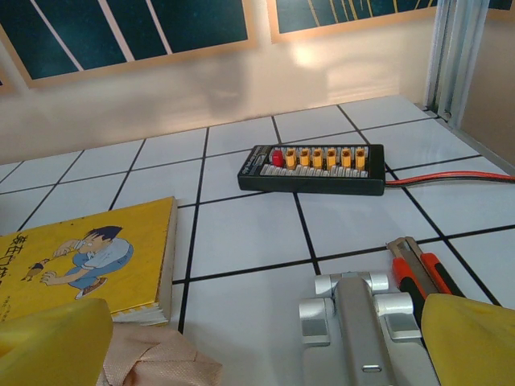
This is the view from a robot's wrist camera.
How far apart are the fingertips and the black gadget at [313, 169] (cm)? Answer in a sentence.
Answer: From the end effector fingertips to the black gadget at [313, 169] it is 23.7 cm.
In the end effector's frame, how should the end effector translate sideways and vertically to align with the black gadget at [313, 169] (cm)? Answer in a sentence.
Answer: The in-plane displacement from the gripper axis to the black gadget at [313, 169] amounts to 5.3 cm to the right and 4.4 cm down.
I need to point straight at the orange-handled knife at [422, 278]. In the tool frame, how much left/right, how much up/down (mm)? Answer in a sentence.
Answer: In the gripper frame, pointing the fingers straight at the orange-handled knife at [422, 278] calls for a shift of 103 mm to the right and 64 mm down.
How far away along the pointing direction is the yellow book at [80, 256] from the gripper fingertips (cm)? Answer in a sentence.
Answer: For the fingertips to be even with the yellow book at [80, 256], the arm must advance 14.9 cm.
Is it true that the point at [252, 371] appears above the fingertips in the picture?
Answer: No.
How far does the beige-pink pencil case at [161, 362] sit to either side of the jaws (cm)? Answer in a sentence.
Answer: To line the gripper up with the beige-pink pencil case at [161, 362], it needs to move 5.2 cm to the left.
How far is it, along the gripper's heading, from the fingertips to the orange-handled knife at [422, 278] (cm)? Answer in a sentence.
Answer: The axial distance from the jaws to the orange-handled knife at [422, 278] is 8.8 cm.
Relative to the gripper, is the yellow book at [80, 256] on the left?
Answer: Yes
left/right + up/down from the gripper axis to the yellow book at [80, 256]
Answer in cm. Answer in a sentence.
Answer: Aligning the claw with the yellow book at [80, 256] in the gripper's frame takes 15.3 cm to the left and 9.4 cm down.
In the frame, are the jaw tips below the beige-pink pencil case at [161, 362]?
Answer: No.
